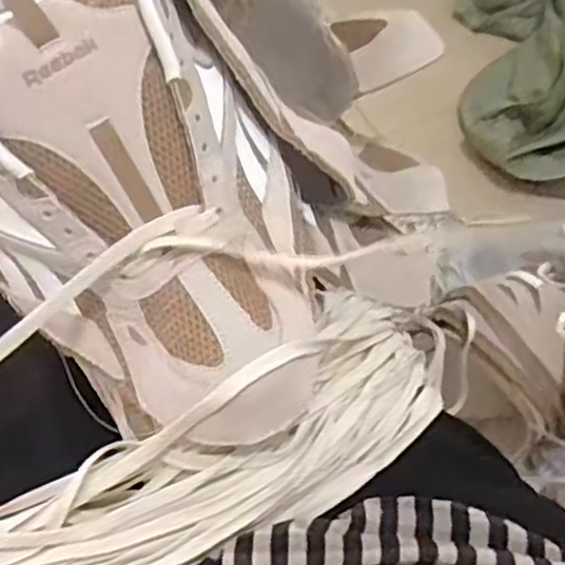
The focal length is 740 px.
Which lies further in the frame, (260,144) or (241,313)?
(260,144)

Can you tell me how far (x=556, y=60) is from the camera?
1063mm

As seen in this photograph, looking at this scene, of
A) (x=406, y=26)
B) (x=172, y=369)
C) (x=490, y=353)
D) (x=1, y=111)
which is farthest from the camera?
(x=490, y=353)

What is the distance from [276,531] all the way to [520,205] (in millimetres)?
749

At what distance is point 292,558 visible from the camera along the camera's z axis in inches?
13.69

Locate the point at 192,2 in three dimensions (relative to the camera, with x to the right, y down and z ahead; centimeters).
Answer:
(-4.4, -13.4, 35.9)

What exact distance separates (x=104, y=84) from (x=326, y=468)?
21.5 centimetres

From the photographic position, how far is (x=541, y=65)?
3.526 feet

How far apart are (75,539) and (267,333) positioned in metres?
0.145

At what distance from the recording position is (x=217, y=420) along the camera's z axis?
34.1 centimetres

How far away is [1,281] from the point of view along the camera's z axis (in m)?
0.375

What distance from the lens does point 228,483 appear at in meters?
0.357

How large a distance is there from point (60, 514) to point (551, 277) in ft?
1.680

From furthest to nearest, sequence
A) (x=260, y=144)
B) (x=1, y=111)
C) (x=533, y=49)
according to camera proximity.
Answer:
(x=533, y=49)
(x=260, y=144)
(x=1, y=111)

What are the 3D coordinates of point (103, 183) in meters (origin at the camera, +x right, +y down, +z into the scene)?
(-0.081, -0.044, 0.333)

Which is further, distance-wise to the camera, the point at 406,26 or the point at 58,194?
the point at 406,26

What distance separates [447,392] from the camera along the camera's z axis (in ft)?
2.258

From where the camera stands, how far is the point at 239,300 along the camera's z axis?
1.134ft

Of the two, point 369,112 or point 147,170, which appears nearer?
point 147,170

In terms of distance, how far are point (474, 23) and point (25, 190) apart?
1.034 metres

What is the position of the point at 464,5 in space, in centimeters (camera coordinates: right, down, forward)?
(28.4, -43.4, 121.0)

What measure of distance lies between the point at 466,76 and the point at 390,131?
0.490ft

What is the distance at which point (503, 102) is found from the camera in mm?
1090
